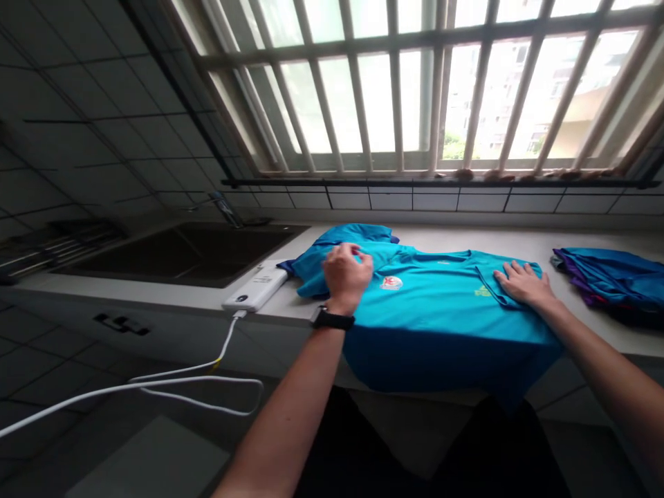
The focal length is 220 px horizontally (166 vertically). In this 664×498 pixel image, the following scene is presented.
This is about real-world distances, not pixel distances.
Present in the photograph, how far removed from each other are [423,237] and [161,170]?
1.015 m

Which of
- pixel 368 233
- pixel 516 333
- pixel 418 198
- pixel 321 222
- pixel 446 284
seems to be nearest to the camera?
pixel 516 333

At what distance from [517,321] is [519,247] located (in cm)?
31.7

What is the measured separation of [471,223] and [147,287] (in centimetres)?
92.6

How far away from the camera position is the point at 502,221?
0.612 meters

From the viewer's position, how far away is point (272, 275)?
54.7 cm

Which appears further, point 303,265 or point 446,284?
point 303,265

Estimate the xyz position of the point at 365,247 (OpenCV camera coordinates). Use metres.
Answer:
(0.078, -0.006, 0.513)

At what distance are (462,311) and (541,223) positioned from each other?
559mm

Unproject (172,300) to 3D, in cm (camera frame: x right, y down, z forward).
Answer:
(-34.3, 15.8, 62.4)

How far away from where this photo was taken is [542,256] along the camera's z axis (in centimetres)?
41.8

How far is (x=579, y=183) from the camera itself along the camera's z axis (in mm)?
437

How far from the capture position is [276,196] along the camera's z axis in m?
0.913

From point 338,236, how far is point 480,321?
1.326 ft

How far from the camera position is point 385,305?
0.404 meters

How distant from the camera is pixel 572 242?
44.4cm

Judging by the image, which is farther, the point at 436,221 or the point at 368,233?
the point at 436,221

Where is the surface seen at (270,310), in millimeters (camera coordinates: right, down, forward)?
(-113, 159, 476)

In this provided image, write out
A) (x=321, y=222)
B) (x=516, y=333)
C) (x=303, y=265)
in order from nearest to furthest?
1. (x=516, y=333)
2. (x=303, y=265)
3. (x=321, y=222)

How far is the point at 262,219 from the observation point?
0.943 meters

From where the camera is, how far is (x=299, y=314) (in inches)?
17.52

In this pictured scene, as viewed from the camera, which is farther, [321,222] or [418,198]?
[321,222]

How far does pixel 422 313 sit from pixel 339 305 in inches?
6.37
